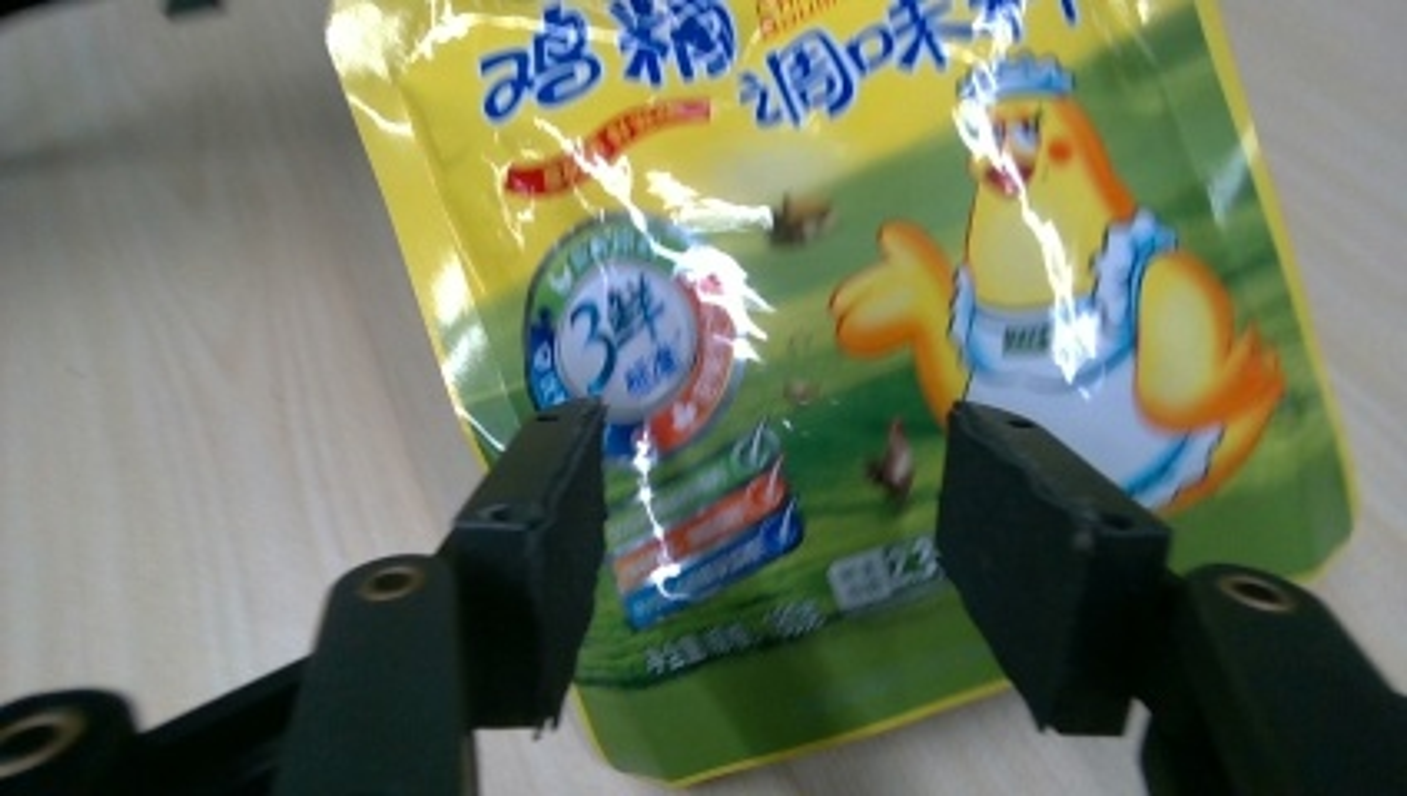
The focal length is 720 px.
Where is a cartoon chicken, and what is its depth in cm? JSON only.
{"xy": [1073, 330], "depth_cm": 13.6}
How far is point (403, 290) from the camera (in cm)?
20.5
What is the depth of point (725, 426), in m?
0.136
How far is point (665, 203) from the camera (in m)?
0.138
